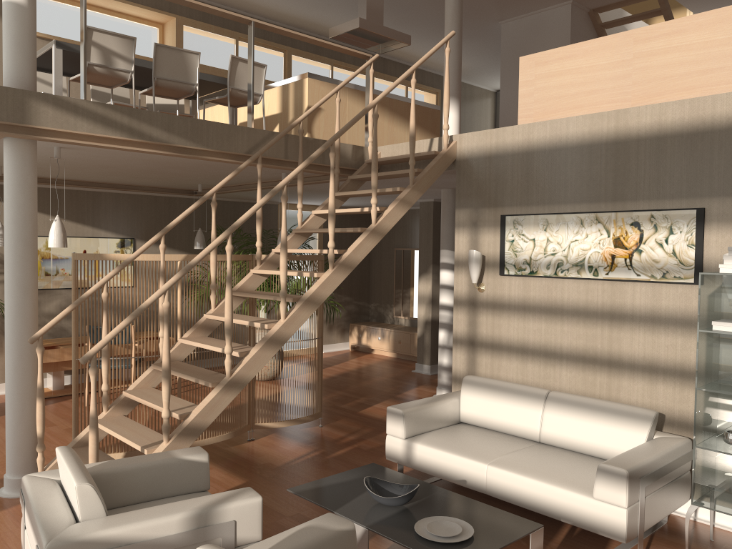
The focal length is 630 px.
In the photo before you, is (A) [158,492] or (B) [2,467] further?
(B) [2,467]

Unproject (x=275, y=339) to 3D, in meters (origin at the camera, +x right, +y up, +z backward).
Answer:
(-0.60, -0.44, -4.23)

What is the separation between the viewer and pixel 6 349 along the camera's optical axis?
14.0 ft

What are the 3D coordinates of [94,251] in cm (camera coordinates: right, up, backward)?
(-336, 29, -783)

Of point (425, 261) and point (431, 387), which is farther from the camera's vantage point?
point (425, 261)

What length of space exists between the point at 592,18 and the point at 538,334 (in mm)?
6025

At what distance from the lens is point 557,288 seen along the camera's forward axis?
188 inches

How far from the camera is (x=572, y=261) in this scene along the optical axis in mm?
4671

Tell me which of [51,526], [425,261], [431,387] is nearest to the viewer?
[51,526]

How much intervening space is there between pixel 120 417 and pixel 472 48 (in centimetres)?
861

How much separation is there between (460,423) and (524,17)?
6.64m

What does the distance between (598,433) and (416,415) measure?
122 centimetres

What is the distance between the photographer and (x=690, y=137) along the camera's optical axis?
4.07 metres

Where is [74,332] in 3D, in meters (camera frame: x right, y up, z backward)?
(-2.14, -0.43, -4.65)

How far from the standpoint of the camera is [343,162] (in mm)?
5994

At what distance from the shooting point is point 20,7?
4178 mm

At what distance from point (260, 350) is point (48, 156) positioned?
2.96m

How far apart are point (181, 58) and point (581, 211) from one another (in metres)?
3.76

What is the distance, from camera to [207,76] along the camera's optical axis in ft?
20.9

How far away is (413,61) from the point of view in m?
11.4

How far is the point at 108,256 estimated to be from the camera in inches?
184

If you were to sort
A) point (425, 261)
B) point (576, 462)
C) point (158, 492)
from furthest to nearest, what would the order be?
point (425, 261)
point (576, 462)
point (158, 492)

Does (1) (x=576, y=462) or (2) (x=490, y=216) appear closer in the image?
(1) (x=576, y=462)
